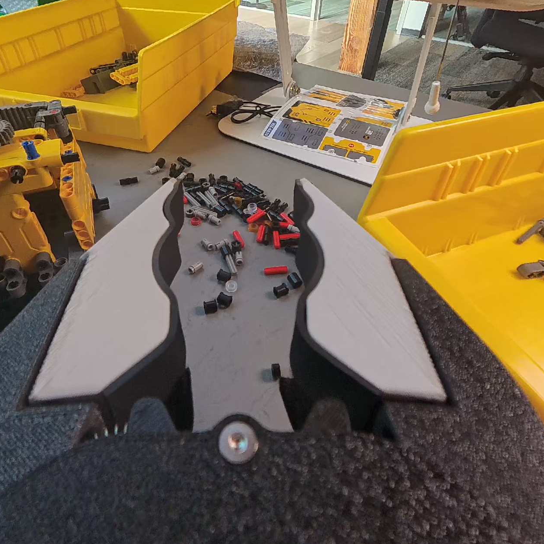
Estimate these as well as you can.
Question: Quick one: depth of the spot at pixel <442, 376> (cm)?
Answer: Roughly 7.2 centimetres from the viewpoint.

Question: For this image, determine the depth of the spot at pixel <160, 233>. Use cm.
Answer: 9.8 centimetres or so.

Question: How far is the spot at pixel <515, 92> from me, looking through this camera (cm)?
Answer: The depth is 185.3 centimetres.

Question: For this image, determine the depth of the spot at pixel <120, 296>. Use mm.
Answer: About 80 millimetres from the camera.

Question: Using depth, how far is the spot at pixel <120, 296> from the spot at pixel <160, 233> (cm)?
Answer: roughly 2.5 centimetres

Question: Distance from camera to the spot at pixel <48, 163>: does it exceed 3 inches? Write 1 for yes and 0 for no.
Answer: 1

